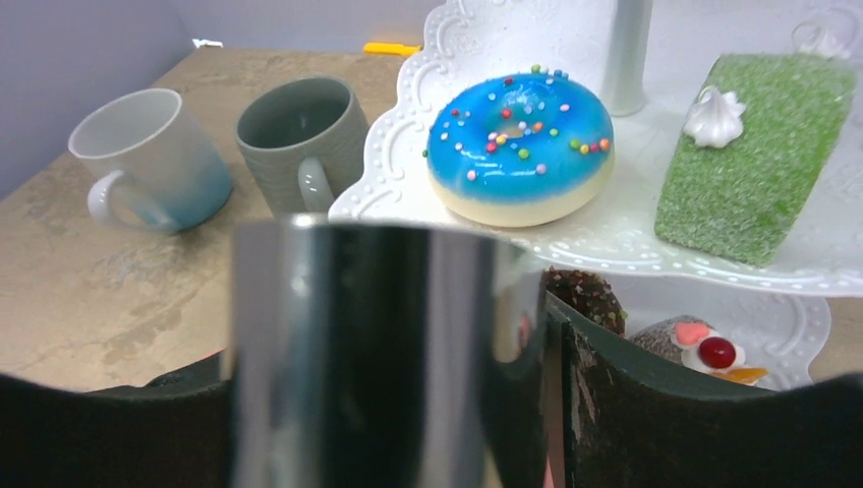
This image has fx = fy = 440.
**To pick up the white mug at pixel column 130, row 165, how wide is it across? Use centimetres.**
I'd estimate 8.7 centimetres.

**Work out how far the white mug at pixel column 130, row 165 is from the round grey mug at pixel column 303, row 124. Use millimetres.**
Roughly 128 millimetres in a straight line.

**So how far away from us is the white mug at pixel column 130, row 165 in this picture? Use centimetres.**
31.6 centimetres or so.

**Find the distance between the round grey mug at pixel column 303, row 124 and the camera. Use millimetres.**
365 millimetres.

